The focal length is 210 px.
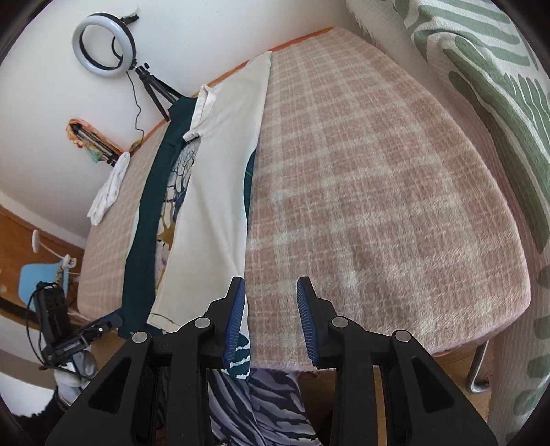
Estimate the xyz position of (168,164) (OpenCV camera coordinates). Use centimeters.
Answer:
(-18.5, -11.4, 33.4)

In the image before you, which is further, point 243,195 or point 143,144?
point 143,144

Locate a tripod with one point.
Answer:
(103,45)

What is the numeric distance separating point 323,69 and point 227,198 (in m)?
0.241

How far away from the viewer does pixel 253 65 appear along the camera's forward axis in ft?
1.175

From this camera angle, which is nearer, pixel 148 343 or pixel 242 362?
pixel 148 343

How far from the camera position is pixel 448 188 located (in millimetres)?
112

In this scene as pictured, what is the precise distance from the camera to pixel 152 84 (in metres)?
0.407

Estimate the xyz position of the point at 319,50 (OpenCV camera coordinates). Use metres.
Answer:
(0.086, -0.324, 0.277)

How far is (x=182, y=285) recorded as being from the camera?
200 mm

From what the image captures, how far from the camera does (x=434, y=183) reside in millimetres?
118

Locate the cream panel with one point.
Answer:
(220, 172)

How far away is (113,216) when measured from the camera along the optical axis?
0.462 m

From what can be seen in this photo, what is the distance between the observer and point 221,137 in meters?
0.270

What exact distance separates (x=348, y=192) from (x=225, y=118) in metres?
0.246

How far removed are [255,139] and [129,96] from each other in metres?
0.610

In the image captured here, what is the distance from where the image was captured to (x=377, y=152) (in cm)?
15.4

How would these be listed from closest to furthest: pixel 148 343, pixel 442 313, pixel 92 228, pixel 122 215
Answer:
1. pixel 148 343
2. pixel 442 313
3. pixel 122 215
4. pixel 92 228

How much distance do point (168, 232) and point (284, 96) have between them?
24.2cm
